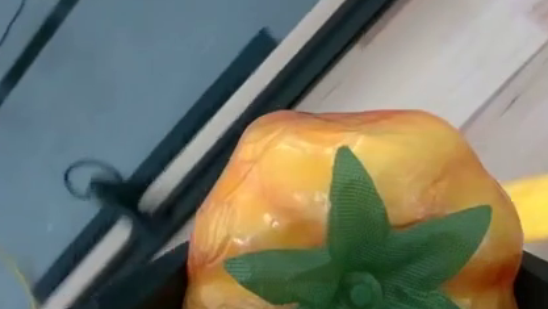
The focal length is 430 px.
camera to the orange tomato seen at (355, 258) distance pls
Measure in centimeters. Use a full sentence.
Answer: Seen from the camera, the orange tomato seen at (355, 258) lies at a depth of 7.4 cm.
What is the depth value of pixel (101, 90) in centimeters? Tell me briefly.
Answer: Looking through the camera, pixel (101, 90) is about 149.7 cm away.
Can you tell how far pixel (86, 12) is from the camera in centimeters? Use a full sentence.
Answer: From the viewpoint of this photo, pixel (86, 12) is 158.0 cm away.
Estimate how far from the lens pixel (231, 275) is. Measure in centimeters. Tell me briefly.
Answer: Pixel (231, 275) appears at a camera distance of 7.9 cm.
How much greater is the camera distance to pixel (84, 171) than to pixel (297, 75) in centimeters? Use a full sentence.
Answer: Taking pixel (297, 75) as the reference, pixel (84, 171) is farther away by 116.3 cm.
Please tell me the depth of pixel (122, 250) as seen from the camera. Measure in centimeters. Tell me briefly.
Answer: In camera coordinates, pixel (122, 250) has a depth of 33.7 cm.
